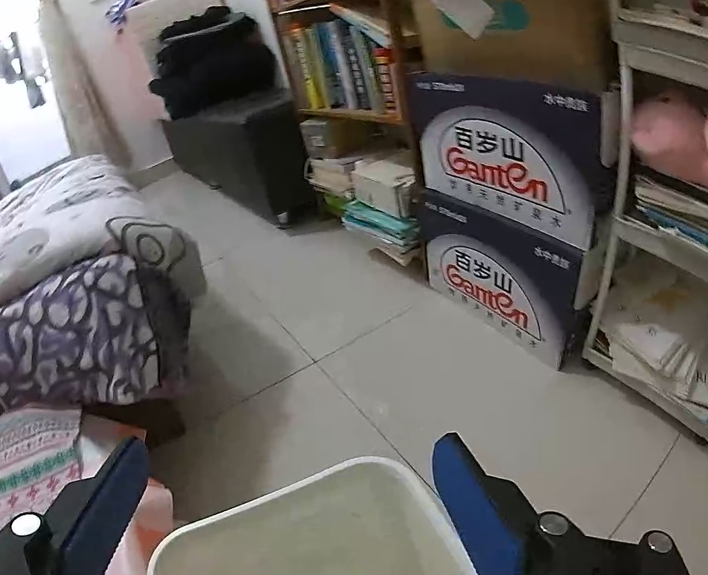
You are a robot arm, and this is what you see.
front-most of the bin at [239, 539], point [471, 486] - Point [471, 486].
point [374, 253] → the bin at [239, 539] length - 89.2 cm.
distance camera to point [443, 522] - 25.7 cm.
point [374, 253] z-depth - 111.3 cm.
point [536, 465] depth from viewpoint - 54.9 cm.
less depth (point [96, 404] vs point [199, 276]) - Point [96, 404].
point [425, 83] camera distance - 67.5 cm.
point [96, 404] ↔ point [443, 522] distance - 53.1 cm.
